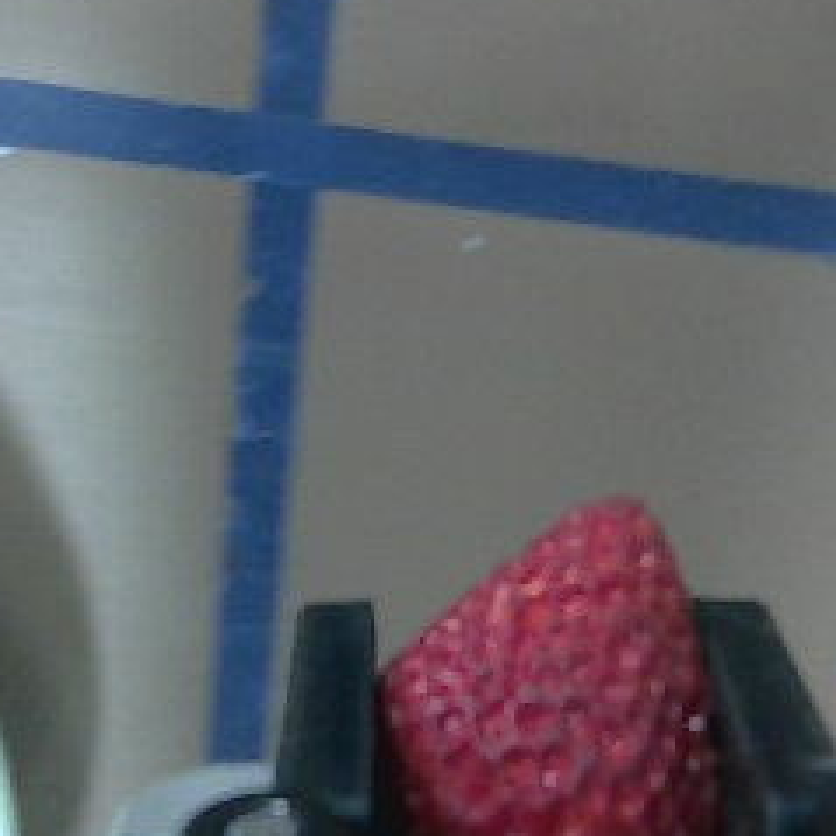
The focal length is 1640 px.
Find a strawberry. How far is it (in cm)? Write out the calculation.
Location: (543, 711)
Edge pixels: (391, 756), (708, 724)
Apparent span = √((708 − 391)² + (756 − 724)²) = 319 px
Real span ≈ 2.6 cm
Distance = focal length × real span / apparent span = 1640 × 2.6 / 319 = 13.4 cm
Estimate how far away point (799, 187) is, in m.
0.230
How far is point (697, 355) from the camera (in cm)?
23.9
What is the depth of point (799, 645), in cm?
25.7
